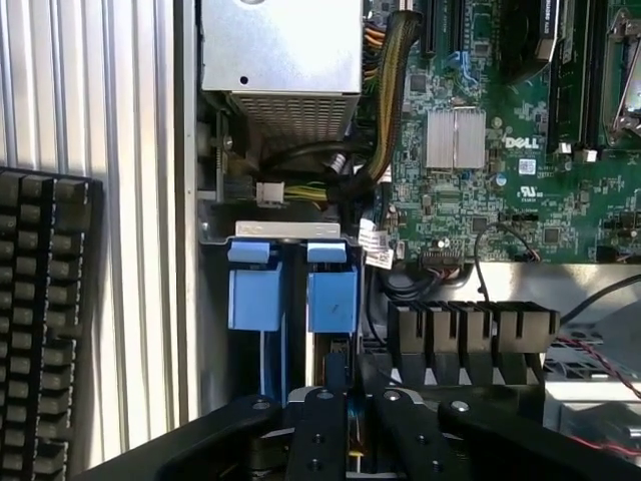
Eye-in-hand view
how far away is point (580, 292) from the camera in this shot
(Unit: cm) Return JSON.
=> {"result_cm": 32.4}
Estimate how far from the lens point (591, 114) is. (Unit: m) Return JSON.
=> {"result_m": 0.293}
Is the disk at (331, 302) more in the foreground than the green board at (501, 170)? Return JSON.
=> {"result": true}
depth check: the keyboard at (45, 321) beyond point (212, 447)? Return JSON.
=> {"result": true}
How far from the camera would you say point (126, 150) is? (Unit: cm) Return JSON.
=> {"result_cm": 32.1}
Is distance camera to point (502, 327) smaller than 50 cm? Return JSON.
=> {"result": true}
